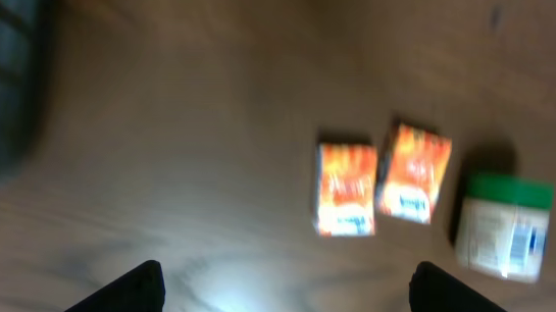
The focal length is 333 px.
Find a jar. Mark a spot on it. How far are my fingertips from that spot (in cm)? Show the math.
Where the fingertips would meet: at (281, 279), depth ≈ 9.5 cm
Jar: at (501, 228), depth ≈ 27.5 cm
Ahead = object depth − fingertip depth = 27.5 − 9.5 = 18.0 cm
Right of the fingertips ≈ 18.2 cm
Down from the fingertips ≈ 2.2 cm
Distance = √(ahead² + right² + down²) = √(18.0² + 18.2² + 2.2²) = 25.7 cm
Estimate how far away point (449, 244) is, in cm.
33.4
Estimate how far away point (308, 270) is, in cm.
31.6
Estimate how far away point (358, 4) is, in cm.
31.0
